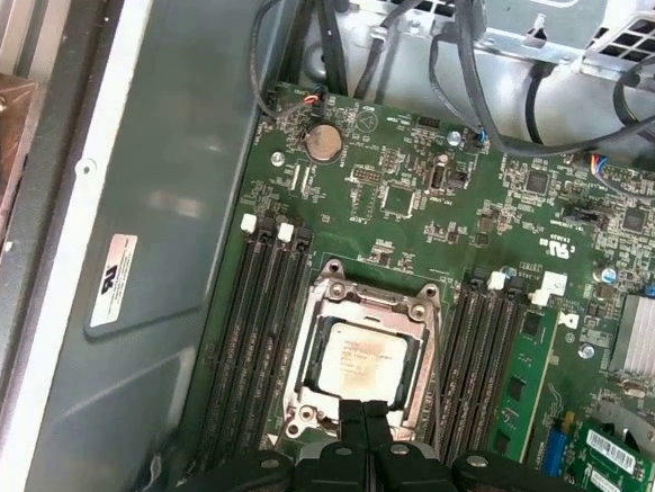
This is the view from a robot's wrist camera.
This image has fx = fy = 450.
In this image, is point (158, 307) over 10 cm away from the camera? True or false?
true
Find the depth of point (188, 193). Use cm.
19.0 cm
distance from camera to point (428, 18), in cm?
26.3 cm
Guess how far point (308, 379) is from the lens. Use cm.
24.7 cm
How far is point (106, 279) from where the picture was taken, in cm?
14.1 cm
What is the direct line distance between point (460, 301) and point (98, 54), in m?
0.203 m
